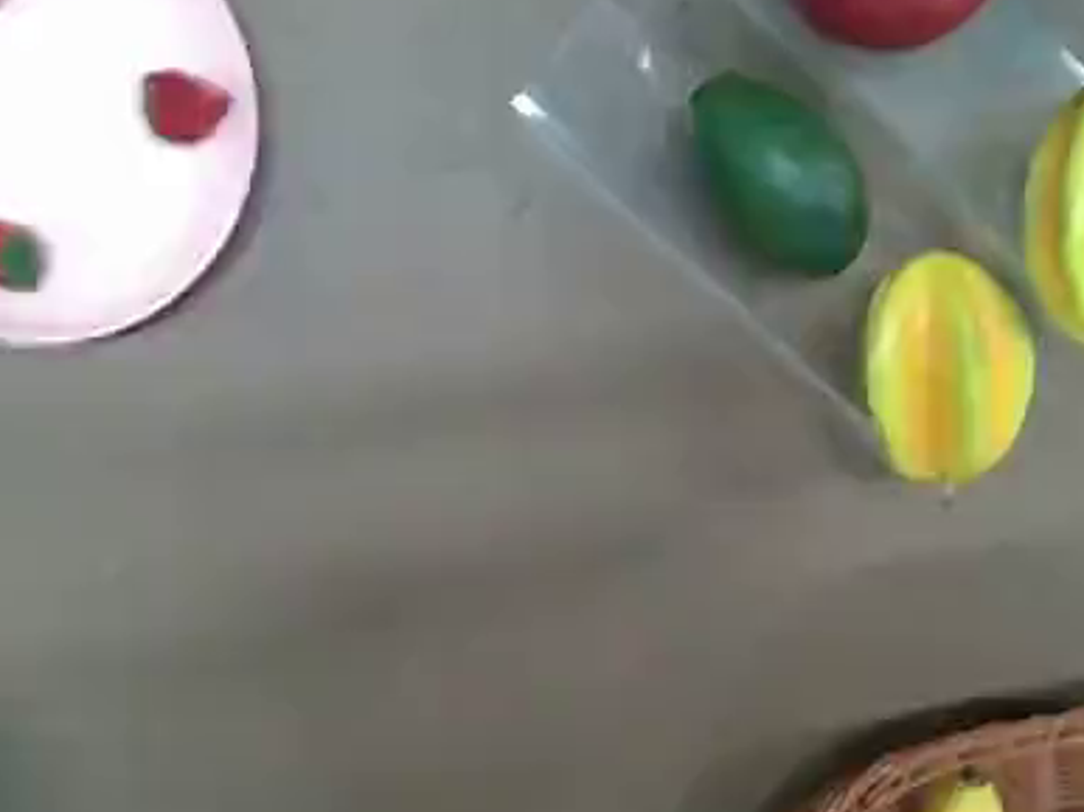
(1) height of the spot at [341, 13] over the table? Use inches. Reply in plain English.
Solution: Its height is 0.0in.
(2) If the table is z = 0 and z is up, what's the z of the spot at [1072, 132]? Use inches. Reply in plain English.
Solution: It's 5.1in up.
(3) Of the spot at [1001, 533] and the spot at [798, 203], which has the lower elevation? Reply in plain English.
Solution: It's the spot at [1001, 533].
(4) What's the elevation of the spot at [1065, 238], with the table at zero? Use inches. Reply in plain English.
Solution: Its height is 5.3in.
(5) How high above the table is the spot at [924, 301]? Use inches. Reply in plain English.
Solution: It's 3.1in up.
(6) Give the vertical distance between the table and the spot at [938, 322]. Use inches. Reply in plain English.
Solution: Its height is 3.2in.
